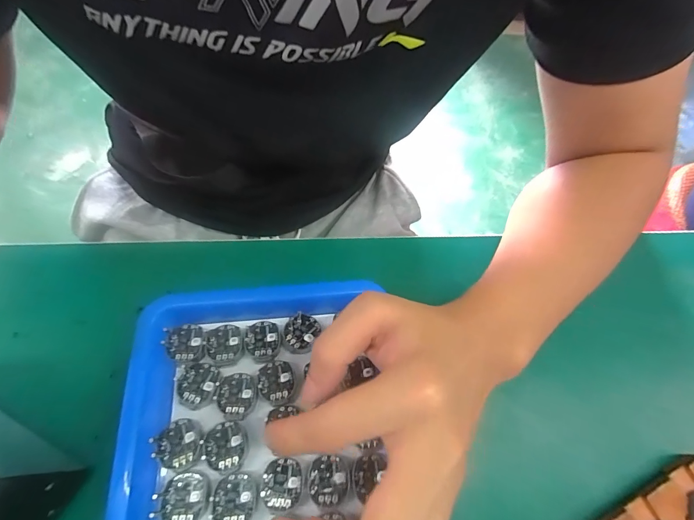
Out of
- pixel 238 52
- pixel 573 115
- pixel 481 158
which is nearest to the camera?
pixel 238 52

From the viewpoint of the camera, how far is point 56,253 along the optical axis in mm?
270

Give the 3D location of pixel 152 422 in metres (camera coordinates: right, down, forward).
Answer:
(-0.120, 0.101, 0.214)

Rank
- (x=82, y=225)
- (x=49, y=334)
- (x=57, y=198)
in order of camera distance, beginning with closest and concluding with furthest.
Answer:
(x=49, y=334) < (x=82, y=225) < (x=57, y=198)

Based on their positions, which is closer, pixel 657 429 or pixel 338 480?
pixel 338 480

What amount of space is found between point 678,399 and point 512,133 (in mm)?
1497

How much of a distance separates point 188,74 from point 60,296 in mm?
190

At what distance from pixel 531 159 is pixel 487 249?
145.2 centimetres

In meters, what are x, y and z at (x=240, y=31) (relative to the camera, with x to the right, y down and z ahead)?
(-0.065, -0.140, 0.212)

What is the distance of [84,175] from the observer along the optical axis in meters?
1.187

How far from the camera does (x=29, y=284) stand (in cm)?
25.8

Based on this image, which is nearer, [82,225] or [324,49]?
[324,49]

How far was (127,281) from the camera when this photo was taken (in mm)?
274

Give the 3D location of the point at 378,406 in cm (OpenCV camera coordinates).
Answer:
(1.3, 6.0, 14.3)

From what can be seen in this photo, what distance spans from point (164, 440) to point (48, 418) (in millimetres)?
90

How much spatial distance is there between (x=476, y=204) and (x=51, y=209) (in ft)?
4.839

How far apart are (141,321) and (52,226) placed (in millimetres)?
1166

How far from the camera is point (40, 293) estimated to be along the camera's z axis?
0.258 meters

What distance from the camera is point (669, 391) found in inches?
11.35

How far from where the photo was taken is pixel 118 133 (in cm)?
41.0

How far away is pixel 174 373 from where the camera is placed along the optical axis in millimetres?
234

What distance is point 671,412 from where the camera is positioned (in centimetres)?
27.5

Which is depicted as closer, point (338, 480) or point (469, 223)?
point (338, 480)
